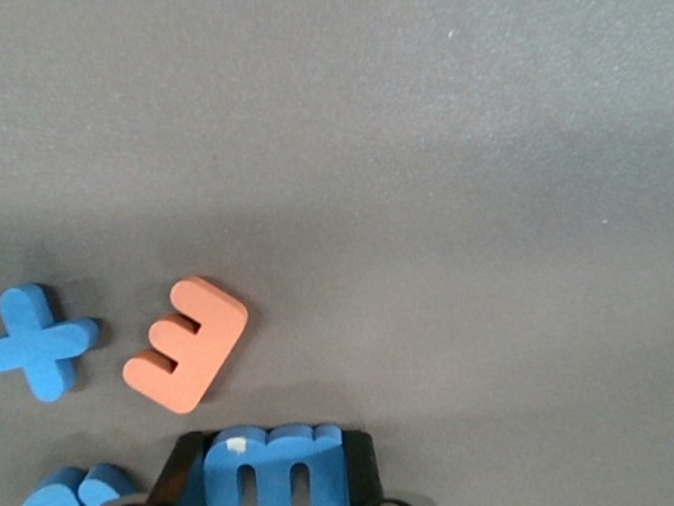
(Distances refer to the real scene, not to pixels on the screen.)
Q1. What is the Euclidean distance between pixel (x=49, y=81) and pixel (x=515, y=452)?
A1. around 154 mm

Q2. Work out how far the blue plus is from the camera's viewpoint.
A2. around 141 mm

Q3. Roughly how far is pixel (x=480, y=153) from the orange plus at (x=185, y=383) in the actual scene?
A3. I can't find the orange plus in this picture.

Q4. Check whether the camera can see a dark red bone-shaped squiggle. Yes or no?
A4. no

